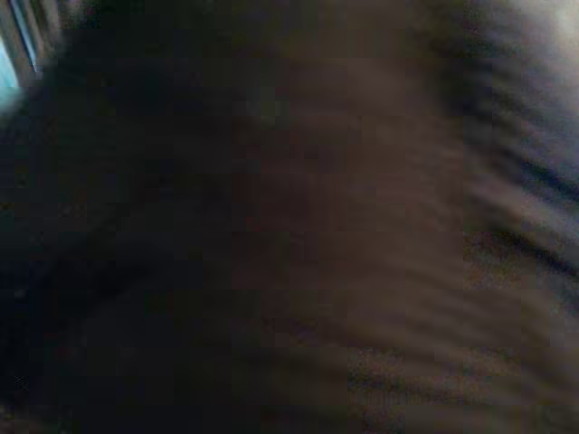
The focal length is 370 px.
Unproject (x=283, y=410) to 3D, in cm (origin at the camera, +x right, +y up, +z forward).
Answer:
(-0.2, -3.0, 5.6)

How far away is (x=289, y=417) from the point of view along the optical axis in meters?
0.051

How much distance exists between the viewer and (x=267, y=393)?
5.1 cm

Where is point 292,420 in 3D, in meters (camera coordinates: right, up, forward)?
(-0.001, -0.028, 0.050)

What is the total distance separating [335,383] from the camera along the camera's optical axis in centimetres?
5.5

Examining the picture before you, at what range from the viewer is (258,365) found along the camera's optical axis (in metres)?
0.048

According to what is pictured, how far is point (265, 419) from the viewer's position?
0.056m

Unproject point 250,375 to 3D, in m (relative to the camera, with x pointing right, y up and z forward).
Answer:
(-0.006, -0.021, 0.048)

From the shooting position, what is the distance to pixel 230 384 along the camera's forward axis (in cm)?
4.9

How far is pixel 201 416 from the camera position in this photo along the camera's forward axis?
71mm

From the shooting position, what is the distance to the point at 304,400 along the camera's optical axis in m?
0.053

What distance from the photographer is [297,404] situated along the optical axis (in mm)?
53
